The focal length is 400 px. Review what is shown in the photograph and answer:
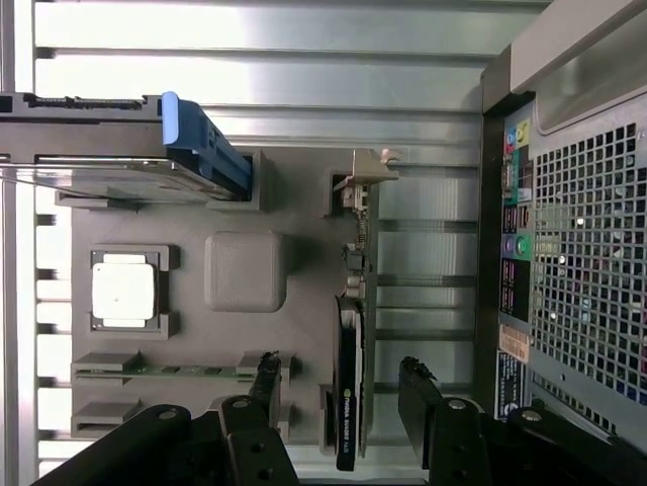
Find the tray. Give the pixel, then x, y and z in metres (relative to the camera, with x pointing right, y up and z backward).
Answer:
(244, 269), at (-0.028, -0.008, -0.143)

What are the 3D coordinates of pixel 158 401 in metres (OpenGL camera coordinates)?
(-0.119, -0.111, -0.286)

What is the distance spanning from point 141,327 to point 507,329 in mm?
247

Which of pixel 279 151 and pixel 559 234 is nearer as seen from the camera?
pixel 559 234

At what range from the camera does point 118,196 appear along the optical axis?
24.5 centimetres

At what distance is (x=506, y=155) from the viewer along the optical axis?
0.854 feet

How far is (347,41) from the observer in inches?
11.19

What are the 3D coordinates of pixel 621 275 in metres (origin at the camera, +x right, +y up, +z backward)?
(0.123, -0.012, -0.163)

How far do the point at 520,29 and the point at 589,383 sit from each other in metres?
0.24

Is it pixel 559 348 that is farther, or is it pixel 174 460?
pixel 559 348

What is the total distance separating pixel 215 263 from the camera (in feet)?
0.47

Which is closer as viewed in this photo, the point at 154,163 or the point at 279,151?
the point at 154,163

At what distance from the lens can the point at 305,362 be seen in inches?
11.32

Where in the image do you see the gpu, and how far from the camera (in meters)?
(354, 333), 0.208 meters

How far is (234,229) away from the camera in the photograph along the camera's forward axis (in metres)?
0.28

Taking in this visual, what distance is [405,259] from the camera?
0.29 metres

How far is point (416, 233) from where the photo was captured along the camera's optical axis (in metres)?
0.29

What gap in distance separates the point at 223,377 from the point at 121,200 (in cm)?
13.4

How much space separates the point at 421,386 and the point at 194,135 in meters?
0.11
